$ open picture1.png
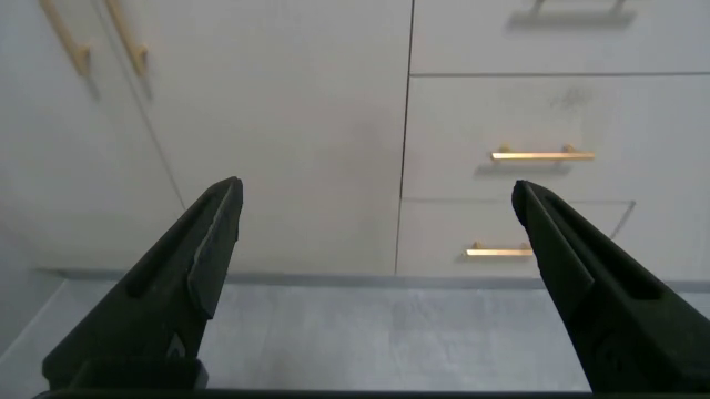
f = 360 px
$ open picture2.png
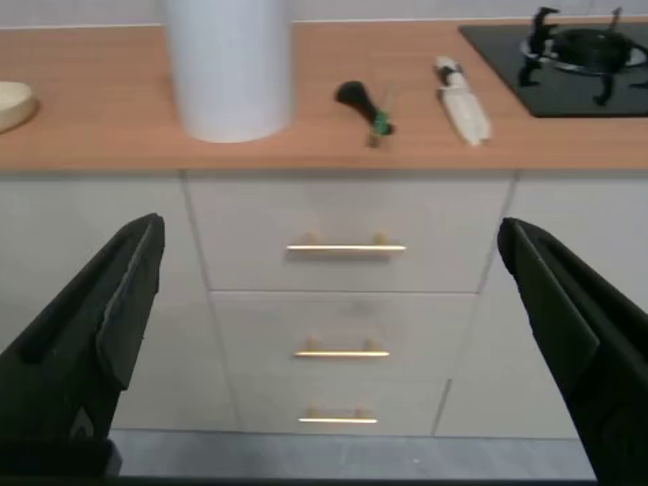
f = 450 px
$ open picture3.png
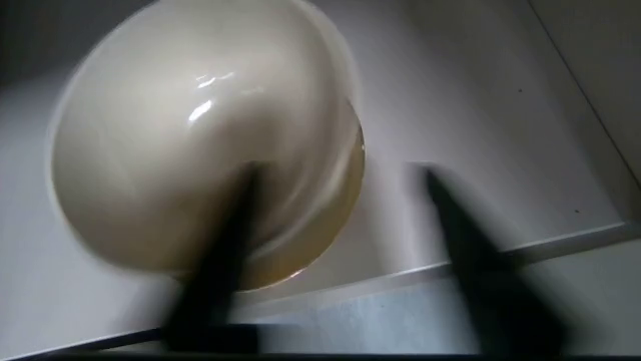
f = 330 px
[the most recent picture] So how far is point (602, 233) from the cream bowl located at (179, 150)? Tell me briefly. Around 22.7 centimeters.
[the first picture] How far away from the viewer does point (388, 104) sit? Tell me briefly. Close to 53.9 centimeters.
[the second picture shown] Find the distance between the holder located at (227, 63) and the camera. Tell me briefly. 46.8 centimeters or so.
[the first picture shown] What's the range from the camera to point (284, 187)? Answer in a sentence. The depth is 66.4 centimeters.
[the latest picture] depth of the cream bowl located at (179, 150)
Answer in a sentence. I'd say 17.6 centimeters.
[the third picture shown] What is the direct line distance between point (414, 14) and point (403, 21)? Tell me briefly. About 1.0 centimeters apart.
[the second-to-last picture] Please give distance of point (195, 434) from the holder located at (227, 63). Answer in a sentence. That's roughly 87.1 centimeters.
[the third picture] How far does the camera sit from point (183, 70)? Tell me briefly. Somewhere near 17.2 centimeters.
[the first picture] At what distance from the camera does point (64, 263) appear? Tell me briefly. Maybe 87.2 centimeters.
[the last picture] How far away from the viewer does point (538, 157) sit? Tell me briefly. 18.9 centimeters, roughly.
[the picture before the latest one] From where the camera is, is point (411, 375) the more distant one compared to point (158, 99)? yes
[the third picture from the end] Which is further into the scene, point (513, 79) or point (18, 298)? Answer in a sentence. Point (18, 298) is further.
